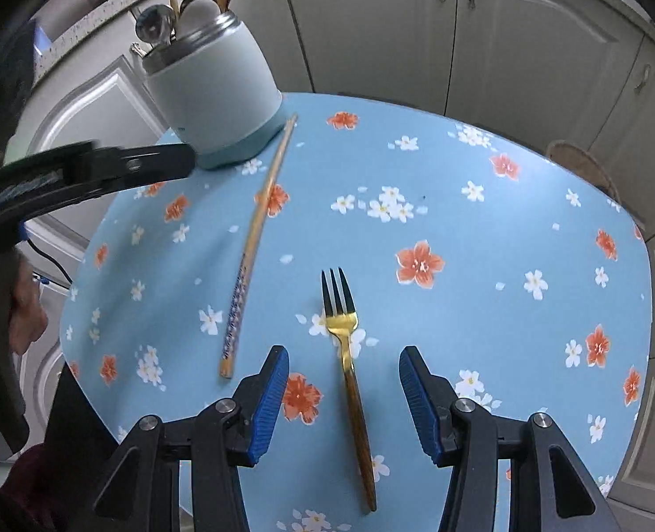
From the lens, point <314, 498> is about 11.6 cm away.
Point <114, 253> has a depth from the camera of 22.3 cm.
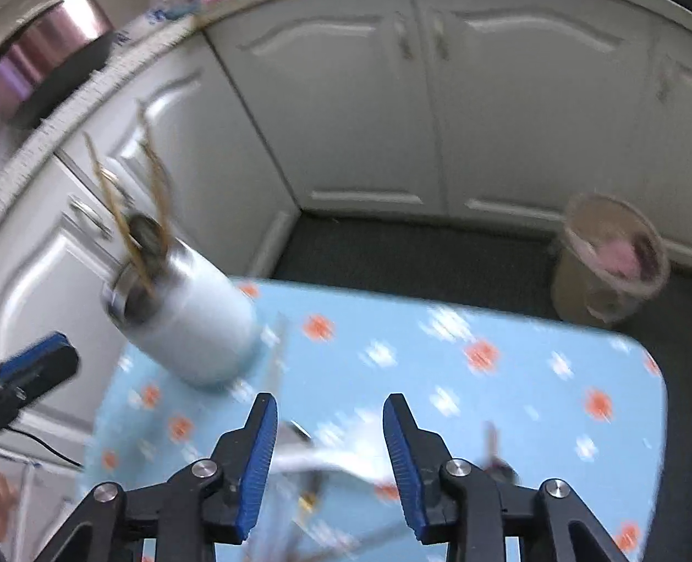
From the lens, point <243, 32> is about 56.8 cm away.
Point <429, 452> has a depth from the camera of 8.1 cm.
